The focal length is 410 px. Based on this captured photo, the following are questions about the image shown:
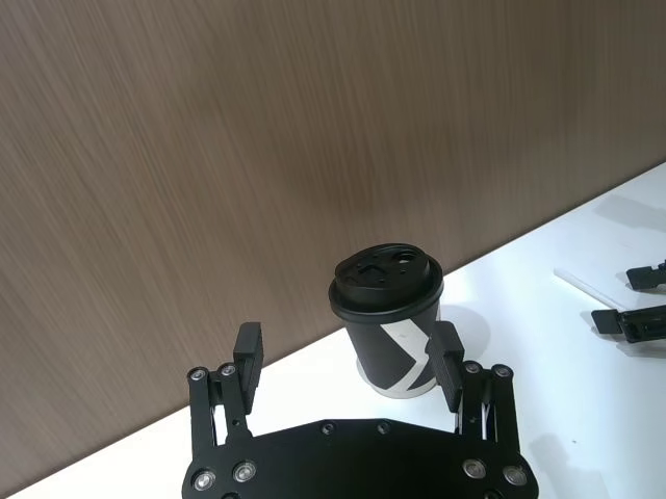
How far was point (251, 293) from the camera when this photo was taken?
38.7 centimetres

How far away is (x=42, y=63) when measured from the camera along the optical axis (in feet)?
0.89

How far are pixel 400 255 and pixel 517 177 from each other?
0.835 feet

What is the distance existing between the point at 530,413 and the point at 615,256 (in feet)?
0.79

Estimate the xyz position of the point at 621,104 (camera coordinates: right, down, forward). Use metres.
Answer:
(0.376, -0.191, 0.526)

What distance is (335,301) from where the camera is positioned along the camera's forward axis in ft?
0.98

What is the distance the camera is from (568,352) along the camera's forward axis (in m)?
0.33

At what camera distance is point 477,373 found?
0.15 m

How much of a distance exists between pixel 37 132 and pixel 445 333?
0.982ft

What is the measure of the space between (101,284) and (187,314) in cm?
7.5

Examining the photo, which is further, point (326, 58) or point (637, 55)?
point (637, 55)

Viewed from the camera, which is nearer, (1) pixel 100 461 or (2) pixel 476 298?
(1) pixel 100 461

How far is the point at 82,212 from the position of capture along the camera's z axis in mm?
308

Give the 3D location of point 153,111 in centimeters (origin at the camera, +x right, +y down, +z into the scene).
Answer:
(-13.5, -10.6, 30.7)

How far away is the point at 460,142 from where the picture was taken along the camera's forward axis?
437 mm

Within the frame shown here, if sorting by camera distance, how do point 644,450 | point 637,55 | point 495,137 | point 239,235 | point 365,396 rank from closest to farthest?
point 644,450 < point 365,396 < point 239,235 < point 495,137 < point 637,55

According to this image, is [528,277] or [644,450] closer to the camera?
[644,450]

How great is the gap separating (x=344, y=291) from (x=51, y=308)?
231mm

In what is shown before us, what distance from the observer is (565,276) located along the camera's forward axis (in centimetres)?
41.3

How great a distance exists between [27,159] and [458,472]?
1.072 feet

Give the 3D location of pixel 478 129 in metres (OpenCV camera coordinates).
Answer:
(0.158, -0.132, 0.441)

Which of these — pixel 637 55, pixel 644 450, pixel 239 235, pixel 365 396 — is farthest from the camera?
pixel 637 55

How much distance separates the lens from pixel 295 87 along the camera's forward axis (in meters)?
0.35
